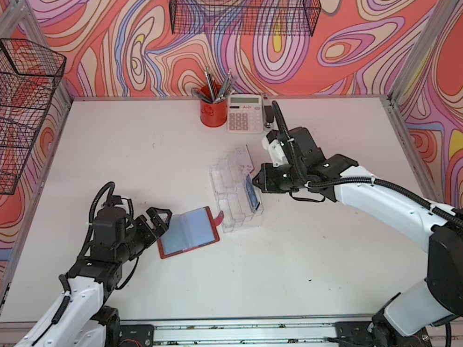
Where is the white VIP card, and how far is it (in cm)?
(234, 152), 97.7 cm
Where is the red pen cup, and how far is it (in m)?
(212, 115), 1.115 m
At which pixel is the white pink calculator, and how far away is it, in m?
(245, 111), 1.177 m
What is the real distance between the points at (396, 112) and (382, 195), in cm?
84.9
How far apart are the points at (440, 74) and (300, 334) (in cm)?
86.2
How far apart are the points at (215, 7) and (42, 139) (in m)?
0.694
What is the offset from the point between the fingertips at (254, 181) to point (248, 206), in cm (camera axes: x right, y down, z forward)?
-1.3, 6.9, 2.6
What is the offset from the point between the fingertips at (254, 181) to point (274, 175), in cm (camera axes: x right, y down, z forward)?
3.5, -2.8, -10.3
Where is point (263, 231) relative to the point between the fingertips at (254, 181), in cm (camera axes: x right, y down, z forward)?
2.9, 14.2, 4.8
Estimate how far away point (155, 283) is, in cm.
84.8
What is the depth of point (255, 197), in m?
0.855
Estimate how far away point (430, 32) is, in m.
1.063
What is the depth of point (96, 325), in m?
0.624
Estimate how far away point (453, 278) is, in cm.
44.6
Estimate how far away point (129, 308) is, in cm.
82.6
